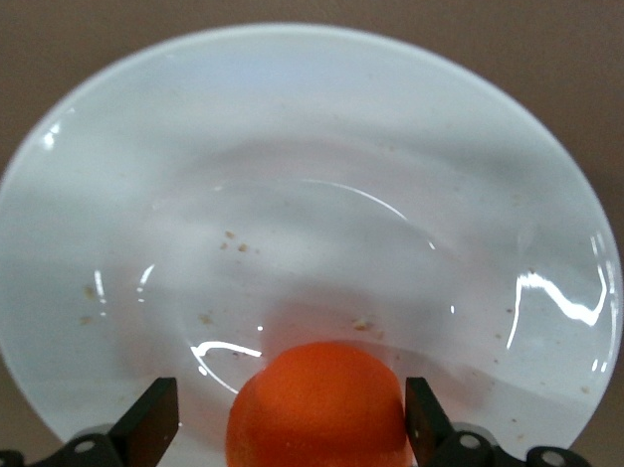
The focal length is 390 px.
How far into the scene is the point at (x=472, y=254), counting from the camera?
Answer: About 15.3 centimetres.
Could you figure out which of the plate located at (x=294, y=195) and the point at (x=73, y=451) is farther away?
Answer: The plate located at (x=294, y=195).
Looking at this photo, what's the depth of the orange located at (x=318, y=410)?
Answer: About 13.1 centimetres.
